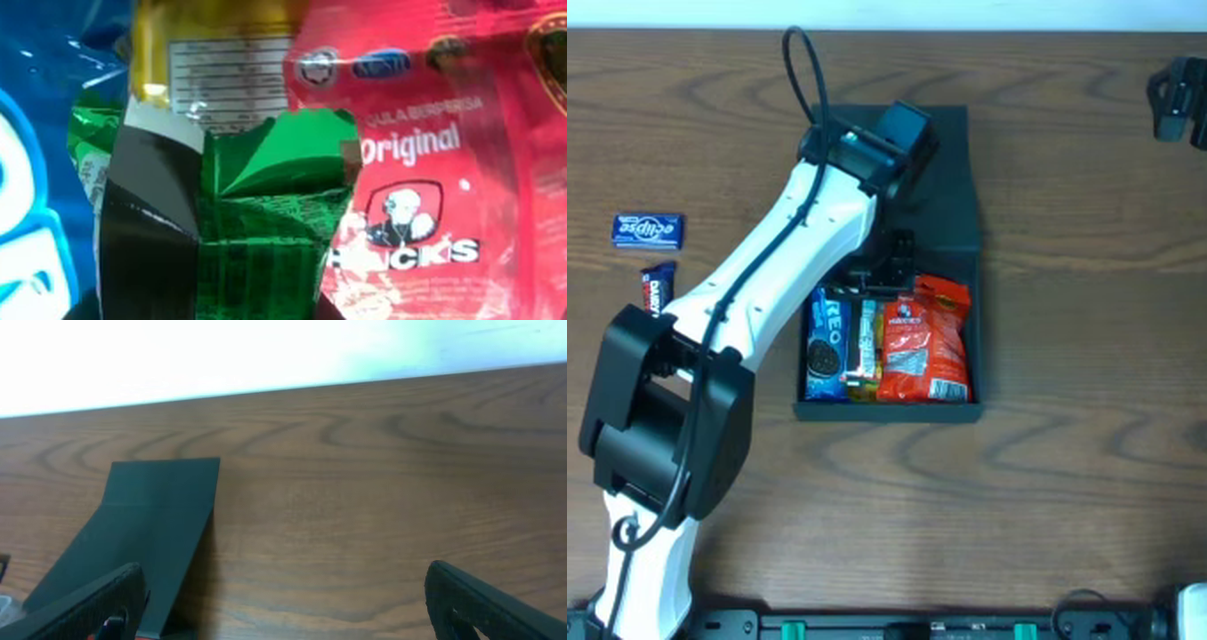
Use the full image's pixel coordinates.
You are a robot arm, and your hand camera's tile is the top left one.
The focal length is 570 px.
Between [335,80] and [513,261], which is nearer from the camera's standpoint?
[335,80]

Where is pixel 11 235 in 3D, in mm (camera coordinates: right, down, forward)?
(-51, 14, 101)

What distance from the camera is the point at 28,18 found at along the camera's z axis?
0.090 meters

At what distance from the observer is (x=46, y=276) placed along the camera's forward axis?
105 mm

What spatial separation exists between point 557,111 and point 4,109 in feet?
0.406

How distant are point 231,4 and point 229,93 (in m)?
0.020

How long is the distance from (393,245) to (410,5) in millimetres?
54

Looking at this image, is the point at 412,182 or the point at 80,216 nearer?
the point at 80,216

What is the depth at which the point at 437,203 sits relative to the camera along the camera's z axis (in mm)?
134

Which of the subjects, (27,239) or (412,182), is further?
(412,182)

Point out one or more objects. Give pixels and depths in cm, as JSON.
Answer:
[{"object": "green foil packet", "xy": [236, 257], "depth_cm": 6.8}]

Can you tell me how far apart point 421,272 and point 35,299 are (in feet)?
0.284

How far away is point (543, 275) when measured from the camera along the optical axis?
15.1 centimetres

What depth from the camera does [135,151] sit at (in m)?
0.071

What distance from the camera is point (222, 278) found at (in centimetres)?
6.9

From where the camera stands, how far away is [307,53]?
12.1 centimetres

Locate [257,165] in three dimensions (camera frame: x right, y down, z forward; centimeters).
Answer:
(-0.4, 0.1, 7.3)

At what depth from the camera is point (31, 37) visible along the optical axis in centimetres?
9.1
